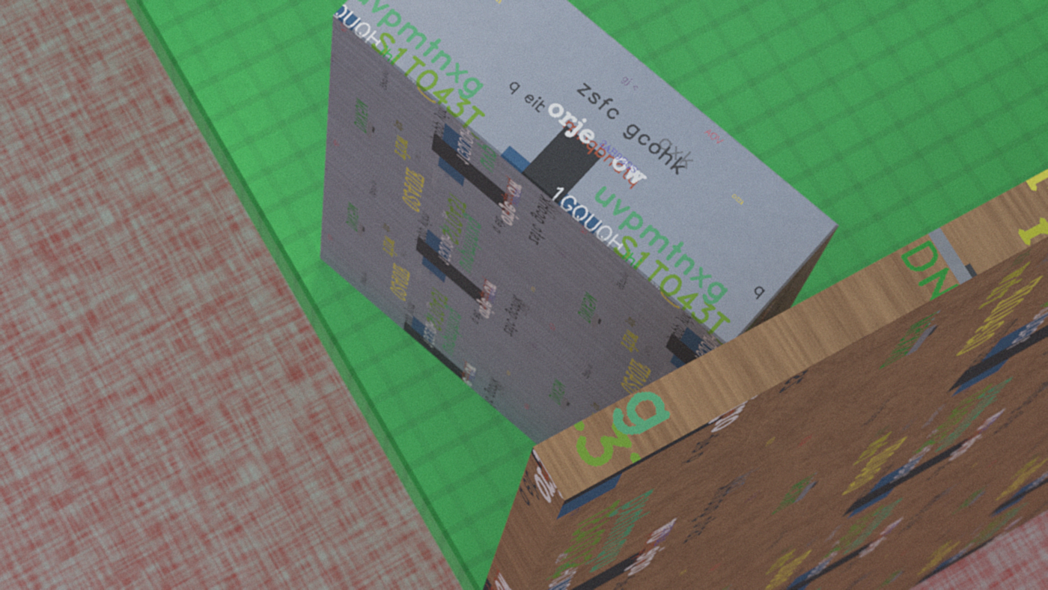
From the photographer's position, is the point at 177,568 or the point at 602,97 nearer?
the point at 602,97

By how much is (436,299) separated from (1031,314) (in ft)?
0.786

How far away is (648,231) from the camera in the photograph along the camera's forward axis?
3.045ft

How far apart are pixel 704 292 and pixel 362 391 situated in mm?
286

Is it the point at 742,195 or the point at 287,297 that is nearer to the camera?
the point at 742,195

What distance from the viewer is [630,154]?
93.6 centimetres

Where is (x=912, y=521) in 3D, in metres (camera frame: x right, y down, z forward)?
(0.221, 0.129, 1.553)

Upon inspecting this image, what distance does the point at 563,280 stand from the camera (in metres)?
0.985

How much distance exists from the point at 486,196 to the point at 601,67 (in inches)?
2.59

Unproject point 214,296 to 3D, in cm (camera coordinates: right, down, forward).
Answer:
(-23.1, 0.1, 203.9)

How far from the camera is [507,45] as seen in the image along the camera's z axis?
3.101ft

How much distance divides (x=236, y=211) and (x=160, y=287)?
0.271ft

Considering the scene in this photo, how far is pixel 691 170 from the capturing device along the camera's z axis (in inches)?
36.87

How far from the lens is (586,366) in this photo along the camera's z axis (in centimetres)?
104.1

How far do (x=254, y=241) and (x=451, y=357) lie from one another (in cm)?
91.2

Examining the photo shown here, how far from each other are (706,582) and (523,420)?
0.169m

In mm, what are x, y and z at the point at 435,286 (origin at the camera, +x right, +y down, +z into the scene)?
(-36, -3, 1100)

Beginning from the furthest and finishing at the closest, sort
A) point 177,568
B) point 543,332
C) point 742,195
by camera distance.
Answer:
point 177,568 → point 543,332 → point 742,195

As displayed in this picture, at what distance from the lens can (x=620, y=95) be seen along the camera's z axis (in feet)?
3.094

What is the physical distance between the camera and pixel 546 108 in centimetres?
93.9

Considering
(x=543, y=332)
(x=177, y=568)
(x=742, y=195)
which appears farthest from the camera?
(x=177, y=568)

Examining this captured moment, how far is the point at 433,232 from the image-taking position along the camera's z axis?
104.9 centimetres

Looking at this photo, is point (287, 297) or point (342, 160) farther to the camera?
point (287, 297)
